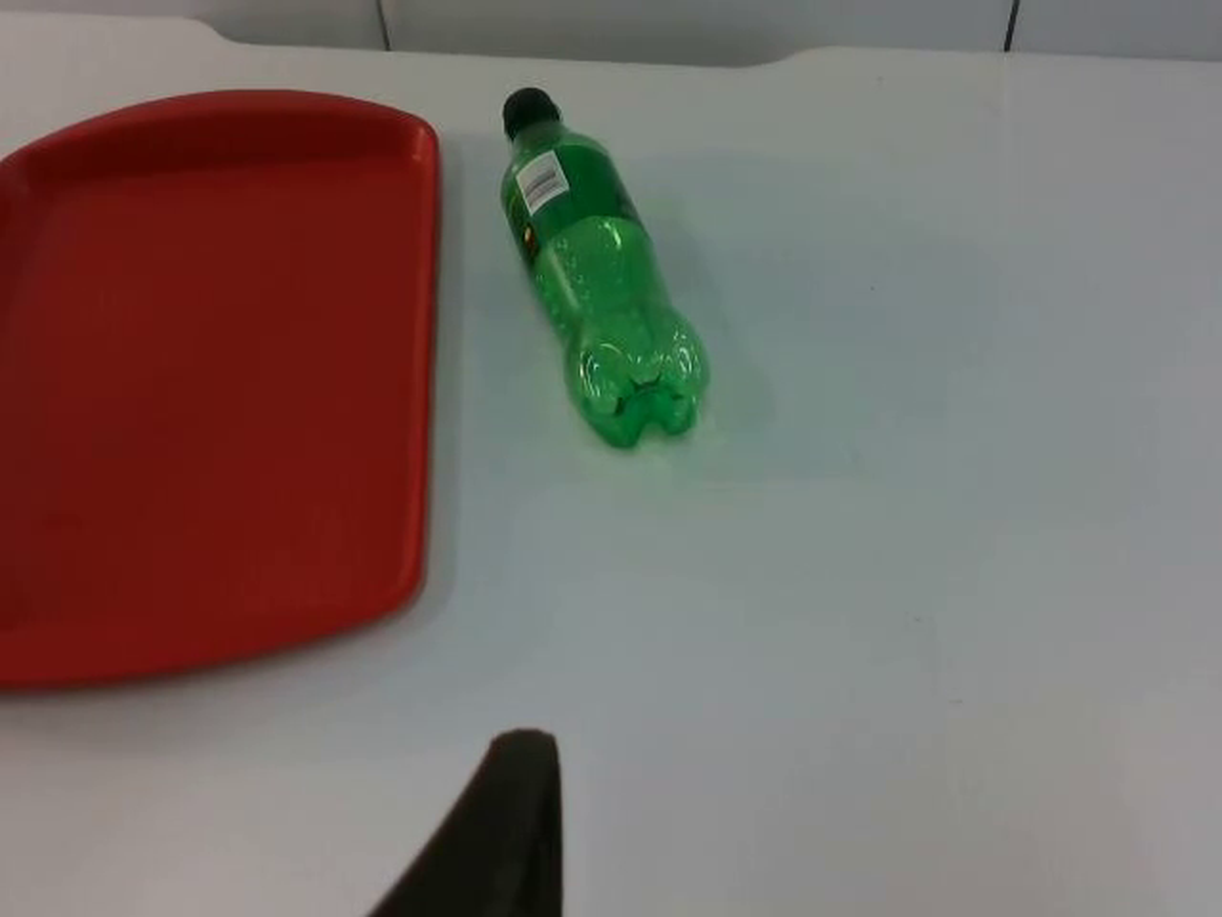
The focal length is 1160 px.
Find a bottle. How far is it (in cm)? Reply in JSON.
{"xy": [634, 354], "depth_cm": 48.7}
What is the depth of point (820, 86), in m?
0.698
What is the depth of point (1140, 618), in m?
0.447
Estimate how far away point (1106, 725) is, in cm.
41.9
